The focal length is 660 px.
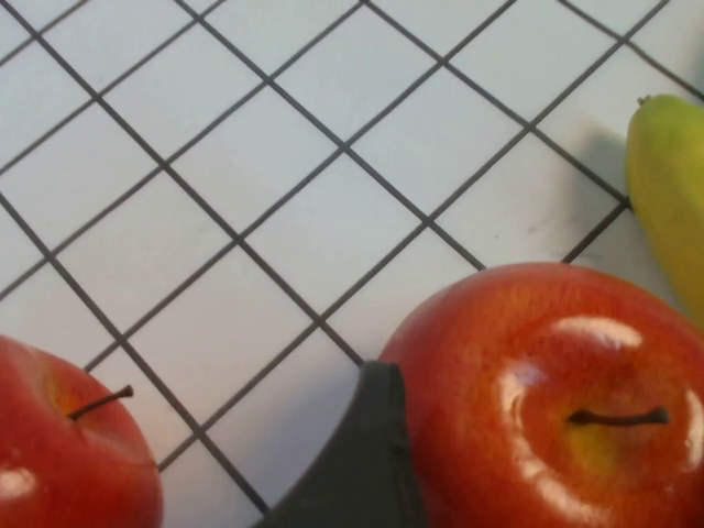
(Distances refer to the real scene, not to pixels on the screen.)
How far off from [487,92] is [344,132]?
0.165ft

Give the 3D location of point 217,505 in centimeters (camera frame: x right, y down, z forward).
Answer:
(-3.8, 6.7, 19.3)

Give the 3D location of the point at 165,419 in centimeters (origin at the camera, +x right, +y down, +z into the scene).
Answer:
(-5.5, 4.5, 20.3)

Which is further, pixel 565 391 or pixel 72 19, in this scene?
pixel 72 19

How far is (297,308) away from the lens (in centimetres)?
21.0

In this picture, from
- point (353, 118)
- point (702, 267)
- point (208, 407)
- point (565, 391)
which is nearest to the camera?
point (565, 391)

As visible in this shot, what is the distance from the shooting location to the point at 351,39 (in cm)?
23.9

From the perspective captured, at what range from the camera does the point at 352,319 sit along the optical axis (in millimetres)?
206

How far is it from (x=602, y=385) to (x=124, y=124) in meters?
0.195

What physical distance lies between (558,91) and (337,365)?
0.382 ft

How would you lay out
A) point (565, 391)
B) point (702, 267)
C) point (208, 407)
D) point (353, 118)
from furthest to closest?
1. point (353, 118)
2. point (208, 407)
3. point (702, 267)
4. point (565, 391)

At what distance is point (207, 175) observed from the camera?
0.229 meters

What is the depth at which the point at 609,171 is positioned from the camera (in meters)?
0.211

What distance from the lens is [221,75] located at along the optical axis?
0.790 ft

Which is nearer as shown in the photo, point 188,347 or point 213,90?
point 188,347

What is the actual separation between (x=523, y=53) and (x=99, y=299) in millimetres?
164

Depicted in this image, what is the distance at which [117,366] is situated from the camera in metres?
0.210

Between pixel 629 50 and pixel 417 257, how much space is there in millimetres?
100

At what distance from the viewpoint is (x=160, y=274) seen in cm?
21.9

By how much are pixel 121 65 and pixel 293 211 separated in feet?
0.295

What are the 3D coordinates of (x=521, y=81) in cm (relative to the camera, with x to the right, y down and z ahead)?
(5.9, -6.4, 22.6)

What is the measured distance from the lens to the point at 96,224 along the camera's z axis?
0.745 ft

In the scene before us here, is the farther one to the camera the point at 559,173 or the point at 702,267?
the point at 559,173
